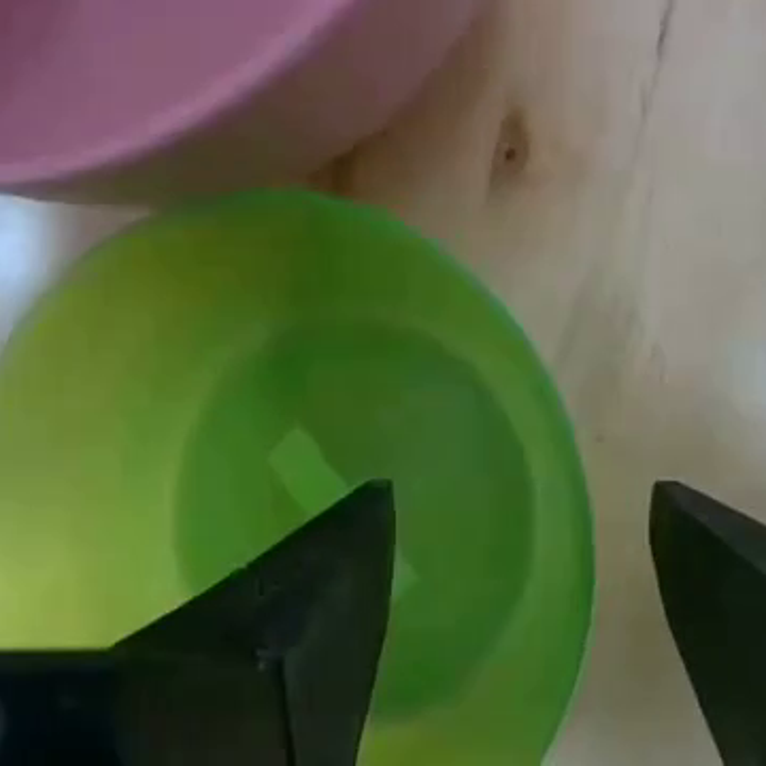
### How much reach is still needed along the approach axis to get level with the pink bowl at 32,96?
2.5 in

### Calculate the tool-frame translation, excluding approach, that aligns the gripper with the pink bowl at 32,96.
left: 4.1 in and up: 2.5 in

